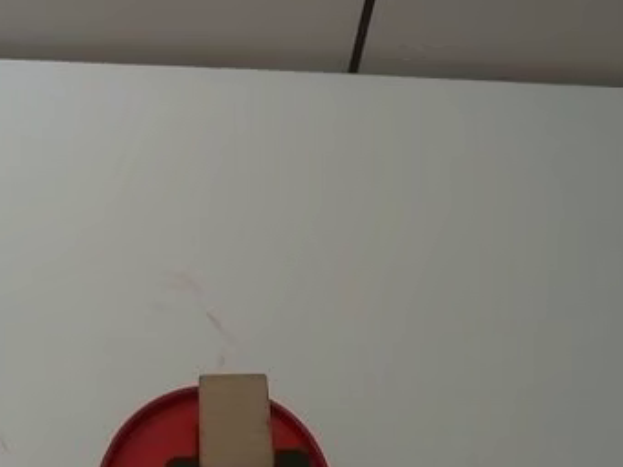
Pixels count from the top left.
Weighing the spot at pixel <375, 124> against the spot at pixel <105, 356> for camera distance, the nearer is the spot at pixel <105, 356>.
The picture puts the spot at pixel <139, 62> at a depth of 32.9 cm.
Comparing how far the spot at pixel <46, 347> and the spot at pixel <402, 196> are from the camera, the nearer is the spot at pixel <46, 347>.
From the spot at pixel <375, 124> to the spot at pixel <348, 425> it is 13.5 cm.
The camera depth at the spot at pixel <348, 425> is 23.5 cm.
The distance between the lens and the spot at pixel <22, 168> is 26.7 cm.
